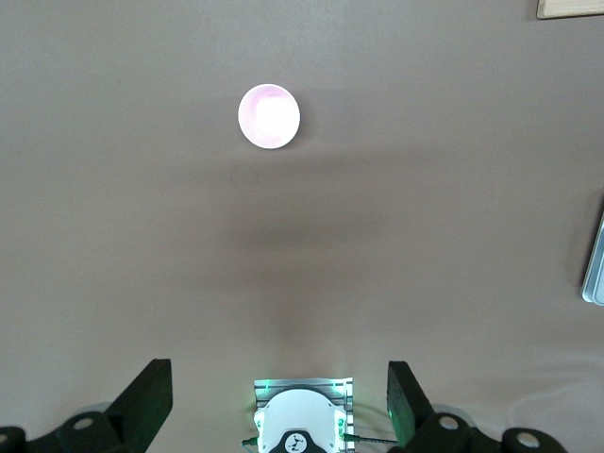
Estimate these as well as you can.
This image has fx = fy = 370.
The breadth of the pink cup at pixel (269, 116) is about 82 millimetres.
The estimated depth of the pink cup at pixel (269, 116) from the camera is 503 millimetres.
